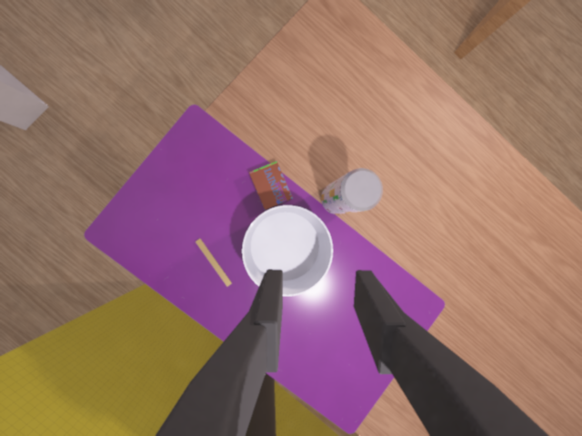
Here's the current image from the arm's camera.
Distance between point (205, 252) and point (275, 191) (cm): 15cm
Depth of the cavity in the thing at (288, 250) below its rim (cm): 7cm
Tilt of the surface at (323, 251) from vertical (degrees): 6 deg
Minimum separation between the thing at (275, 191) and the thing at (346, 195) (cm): 5cm
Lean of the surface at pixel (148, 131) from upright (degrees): 90 deg
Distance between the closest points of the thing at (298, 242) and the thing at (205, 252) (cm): 5cm
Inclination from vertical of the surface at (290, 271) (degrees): 90 deg
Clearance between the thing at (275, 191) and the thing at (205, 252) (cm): 11cm
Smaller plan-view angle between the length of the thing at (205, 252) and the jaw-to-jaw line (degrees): 55 deg
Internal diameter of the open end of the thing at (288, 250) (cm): 12cm
